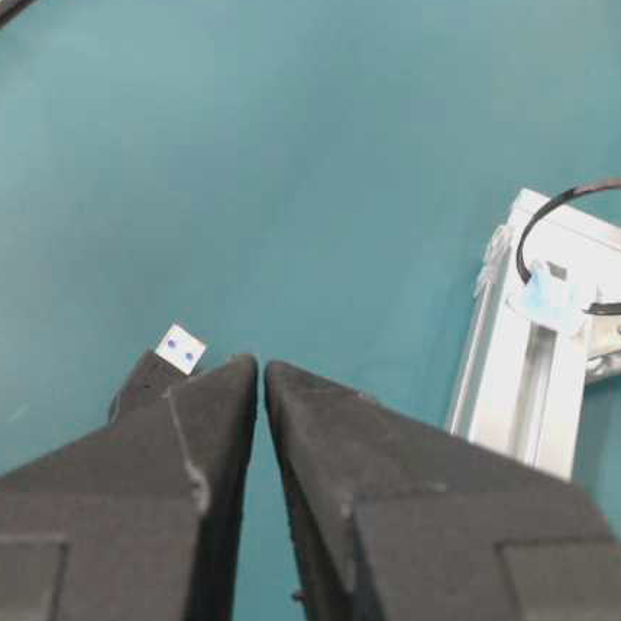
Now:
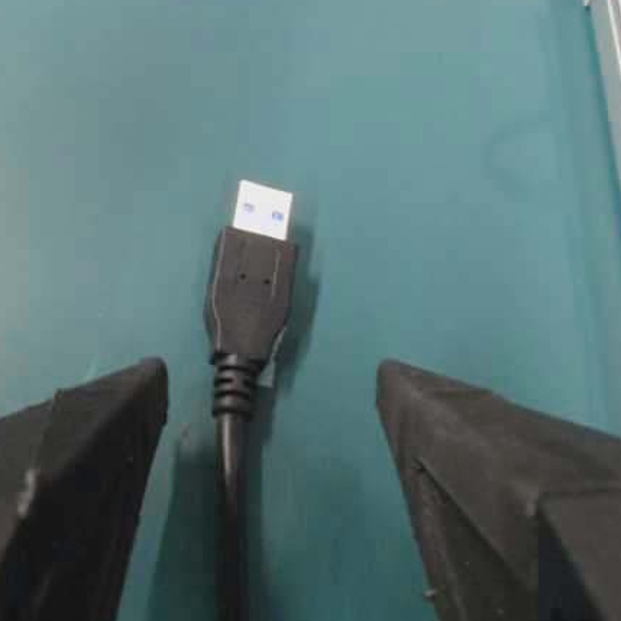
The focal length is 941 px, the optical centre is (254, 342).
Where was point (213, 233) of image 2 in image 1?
[141, 353]
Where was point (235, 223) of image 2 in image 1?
[157, 351]
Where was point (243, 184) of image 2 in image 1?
[174, 327]
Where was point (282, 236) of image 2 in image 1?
[187, 372]
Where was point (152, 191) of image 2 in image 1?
[112, 313]
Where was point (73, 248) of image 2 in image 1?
[41, 329]
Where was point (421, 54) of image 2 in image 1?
[342, 289]
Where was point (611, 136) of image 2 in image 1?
[453, 390]
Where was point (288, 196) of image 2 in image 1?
[203, 347]
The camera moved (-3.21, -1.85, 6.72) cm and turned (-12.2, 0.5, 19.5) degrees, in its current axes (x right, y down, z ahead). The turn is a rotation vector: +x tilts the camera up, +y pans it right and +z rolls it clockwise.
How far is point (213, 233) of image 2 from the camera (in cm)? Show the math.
Same point in image 1: (141, 353)
Lens distortion: small
With the camera's turn undone = (141, 353) rotated by (12.2, -0.5, -19.5) degrees = (107, 194)
Disparity in x = 107 - 213 = -106 px
Pixels from centre = 107 - 254 = -147 px
Depth = (focal length * move right - pixels from centre * move ahead) / disparity = (941 * (-3.21) - (-147) * 6.72) / (-106) = (-3020.61 - (-987.84)) / (-106) = -2032.77 / (-106) = 19.2 cm
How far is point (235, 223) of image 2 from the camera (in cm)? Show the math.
Same point in image 1: (157, 351)
Lens distortion: small
With the camera's turn undone = (157, 351) rotated by (12.2, -0.5, -19.5) degrees = (122, 186)
Disparity in x = 122 - 235 = -113 px
Pixels from centre = 122 - 254 = -132 px
Depth = (focal length * move right - pixels from centre * move ahead) / disparity = (941 * (-3.21) - (-132) * 6.72) / (-113) = (-3020.61 - (-887.04)) / (-113) = -2133.57 / (-113) = 18.9 cm
